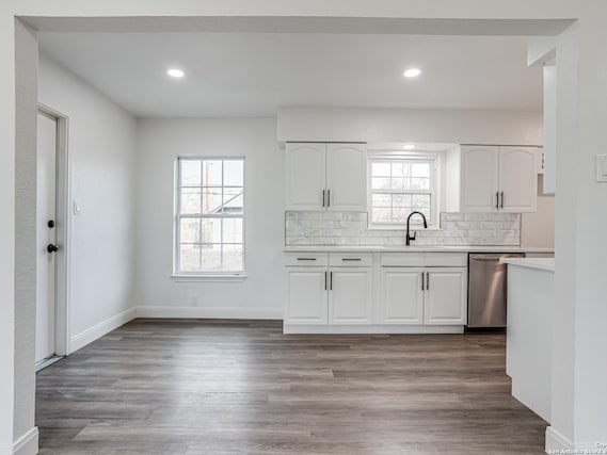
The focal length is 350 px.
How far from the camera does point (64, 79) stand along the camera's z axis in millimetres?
3010

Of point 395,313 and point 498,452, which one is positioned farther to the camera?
point 395,313

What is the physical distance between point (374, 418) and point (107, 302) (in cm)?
302

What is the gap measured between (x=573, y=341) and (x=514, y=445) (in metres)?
0.65

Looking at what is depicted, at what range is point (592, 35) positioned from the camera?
5.36 feet

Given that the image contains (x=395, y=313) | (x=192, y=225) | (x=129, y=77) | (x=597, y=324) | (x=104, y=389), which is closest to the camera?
(x=597, y=324)

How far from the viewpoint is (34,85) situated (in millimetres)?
1693

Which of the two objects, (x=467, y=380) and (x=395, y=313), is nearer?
(x=467, y=380)

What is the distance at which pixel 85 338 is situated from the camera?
3318mm

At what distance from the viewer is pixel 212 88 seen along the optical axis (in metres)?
3.39

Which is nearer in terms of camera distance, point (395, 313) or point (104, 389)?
point (104, 389)

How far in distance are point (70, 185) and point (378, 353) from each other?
3.13 metres

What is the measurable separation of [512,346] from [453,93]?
2.37m

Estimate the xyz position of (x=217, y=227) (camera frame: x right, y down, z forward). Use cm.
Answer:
(-110, 0, 447)

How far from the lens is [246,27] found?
170 centimetres

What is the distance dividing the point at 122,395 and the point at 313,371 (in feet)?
4.43

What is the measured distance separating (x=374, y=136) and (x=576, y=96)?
2.41 meters

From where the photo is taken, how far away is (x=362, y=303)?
149 inches

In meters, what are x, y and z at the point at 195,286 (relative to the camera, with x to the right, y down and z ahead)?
(-1.34, 0.73, 4.37)

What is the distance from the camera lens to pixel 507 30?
5.65 ft

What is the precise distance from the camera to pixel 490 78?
123 inches

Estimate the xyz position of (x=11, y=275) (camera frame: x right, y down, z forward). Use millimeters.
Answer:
(-1314, 215, 1571)

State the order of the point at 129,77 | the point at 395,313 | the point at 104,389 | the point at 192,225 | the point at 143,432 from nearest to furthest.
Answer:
the point at 143,432, the point at 104,389, the point at 129,77, the point at 395,313, the point at 192,225
